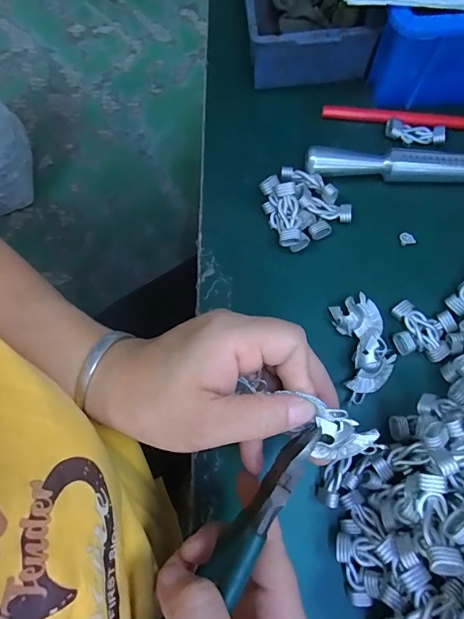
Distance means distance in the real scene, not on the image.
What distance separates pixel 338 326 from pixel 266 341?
0.111 metres

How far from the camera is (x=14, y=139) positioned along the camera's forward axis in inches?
41.08

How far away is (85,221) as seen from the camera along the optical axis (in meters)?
1.142

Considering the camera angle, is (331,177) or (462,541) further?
(331,177)

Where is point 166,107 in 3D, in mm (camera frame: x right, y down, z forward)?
(-183, -568, 1194)

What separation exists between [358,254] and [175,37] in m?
1.208

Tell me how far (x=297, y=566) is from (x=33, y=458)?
0.629 ft

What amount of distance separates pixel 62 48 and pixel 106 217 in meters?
0.590

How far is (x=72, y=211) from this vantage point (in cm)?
115.1

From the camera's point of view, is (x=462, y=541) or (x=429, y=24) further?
(x=429, y=24)

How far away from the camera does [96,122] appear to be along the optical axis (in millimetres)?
1206

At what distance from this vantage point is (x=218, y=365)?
193mm

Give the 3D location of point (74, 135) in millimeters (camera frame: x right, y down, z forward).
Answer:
(-447, -493, 1207)

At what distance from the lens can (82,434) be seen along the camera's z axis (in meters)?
0.180

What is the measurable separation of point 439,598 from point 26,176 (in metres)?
1.197

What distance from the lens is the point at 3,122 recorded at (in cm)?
100.6

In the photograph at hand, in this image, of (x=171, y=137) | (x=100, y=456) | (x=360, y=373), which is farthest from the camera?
(x=171, y=137)

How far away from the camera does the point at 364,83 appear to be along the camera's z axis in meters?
0.342

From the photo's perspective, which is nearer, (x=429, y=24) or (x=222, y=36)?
(x=429, y=24)

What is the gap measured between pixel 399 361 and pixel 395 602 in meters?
0.138

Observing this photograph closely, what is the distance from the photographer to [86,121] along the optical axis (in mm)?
1211

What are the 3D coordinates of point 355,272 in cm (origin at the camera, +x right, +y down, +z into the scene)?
(9.0, -2.7, 31.2)

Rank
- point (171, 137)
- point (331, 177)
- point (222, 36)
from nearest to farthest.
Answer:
point (331, 177)
point (222, 36)
point (171, 137)
